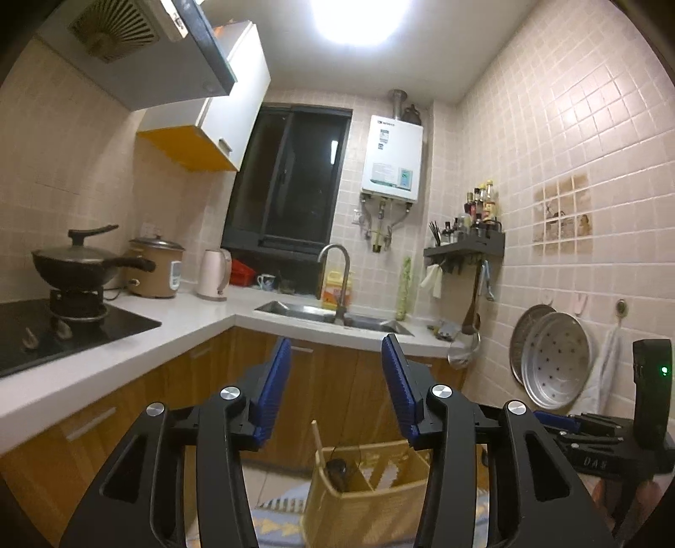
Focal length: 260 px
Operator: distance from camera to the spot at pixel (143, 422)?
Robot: Approximately 0.05 meters.
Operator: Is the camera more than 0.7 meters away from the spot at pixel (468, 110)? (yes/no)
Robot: Yes.
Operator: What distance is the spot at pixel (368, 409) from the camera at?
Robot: Approximately 1.02 meters.
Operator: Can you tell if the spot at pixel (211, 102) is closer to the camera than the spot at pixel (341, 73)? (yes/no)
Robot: Yes.
